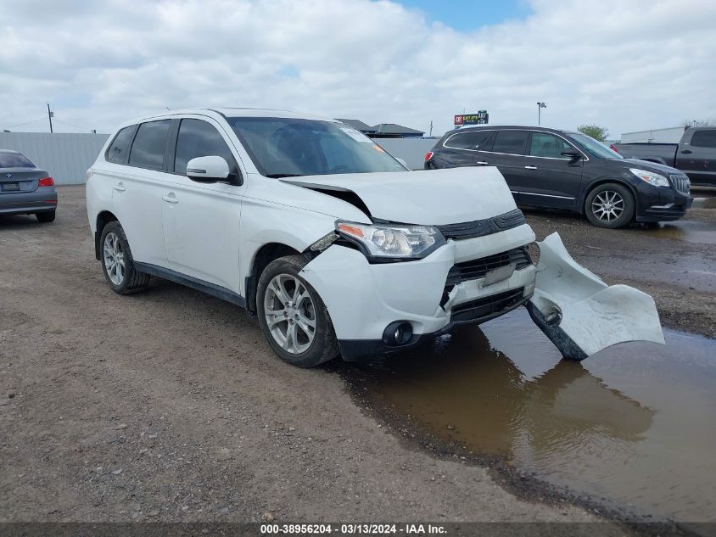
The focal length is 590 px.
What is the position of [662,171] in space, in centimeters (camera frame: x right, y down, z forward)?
(537, -170, 1032)

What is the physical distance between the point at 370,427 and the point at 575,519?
124 centimetres

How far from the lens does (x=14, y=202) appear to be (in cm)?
1085

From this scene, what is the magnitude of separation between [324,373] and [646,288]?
406 cm

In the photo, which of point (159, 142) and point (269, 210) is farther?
point (159, 142)

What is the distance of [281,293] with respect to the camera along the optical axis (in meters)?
4.20

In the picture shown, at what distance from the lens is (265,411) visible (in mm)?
3617

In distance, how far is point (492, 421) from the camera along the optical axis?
3534 mm

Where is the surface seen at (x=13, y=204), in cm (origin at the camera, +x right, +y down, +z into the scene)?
(-638, -119, 1084)

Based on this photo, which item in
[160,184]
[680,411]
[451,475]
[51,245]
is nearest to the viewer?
[451,475]

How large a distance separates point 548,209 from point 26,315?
1053 cm

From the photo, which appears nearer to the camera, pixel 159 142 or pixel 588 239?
pixel 159 142

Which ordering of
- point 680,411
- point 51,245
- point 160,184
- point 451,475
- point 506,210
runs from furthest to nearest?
point 51,245, point 160,184, point 506,210, point 680,411, point 451,475

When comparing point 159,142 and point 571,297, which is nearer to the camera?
point 571,297

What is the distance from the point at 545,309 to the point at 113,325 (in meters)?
3.70

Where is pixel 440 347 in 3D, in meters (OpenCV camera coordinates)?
(0.67, 0.64, 4.73)

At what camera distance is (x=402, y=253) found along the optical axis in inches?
143

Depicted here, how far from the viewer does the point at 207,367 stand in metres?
4.31

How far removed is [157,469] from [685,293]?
5.48 meters

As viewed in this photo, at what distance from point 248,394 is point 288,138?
2.19 m

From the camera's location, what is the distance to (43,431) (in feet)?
11.1

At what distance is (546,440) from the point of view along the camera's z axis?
3.31 metres

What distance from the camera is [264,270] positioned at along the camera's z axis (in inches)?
169
